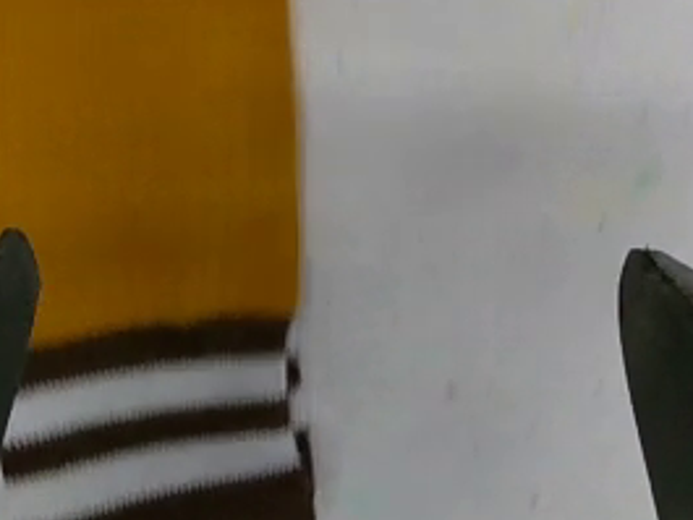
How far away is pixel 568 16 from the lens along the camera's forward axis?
0.883 feet

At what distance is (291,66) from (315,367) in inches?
3.08

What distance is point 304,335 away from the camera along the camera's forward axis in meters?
0.268

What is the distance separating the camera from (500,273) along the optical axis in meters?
0.280

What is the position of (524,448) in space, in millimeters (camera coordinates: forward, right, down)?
(293, 50, 52)

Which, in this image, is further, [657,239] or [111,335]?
[657,239]

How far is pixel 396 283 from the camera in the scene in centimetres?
27.2

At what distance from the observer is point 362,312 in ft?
0.890

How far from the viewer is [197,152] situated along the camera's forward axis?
0.247m

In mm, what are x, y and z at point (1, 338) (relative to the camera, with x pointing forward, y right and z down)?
(139, -46, 10)

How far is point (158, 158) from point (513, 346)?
0.363 ft

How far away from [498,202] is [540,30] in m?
0.048

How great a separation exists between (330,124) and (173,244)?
0.161ft

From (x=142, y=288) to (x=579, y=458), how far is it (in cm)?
13.5

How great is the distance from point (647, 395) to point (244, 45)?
144 mm

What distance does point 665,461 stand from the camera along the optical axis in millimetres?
130

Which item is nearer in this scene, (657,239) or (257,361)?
(257,361)

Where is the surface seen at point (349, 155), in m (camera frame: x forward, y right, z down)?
(0.261, 0.001, -0.027)

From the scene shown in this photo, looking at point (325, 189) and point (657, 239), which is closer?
point (325, 189)

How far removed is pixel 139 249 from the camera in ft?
0.815

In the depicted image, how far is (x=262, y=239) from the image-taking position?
0.846ft
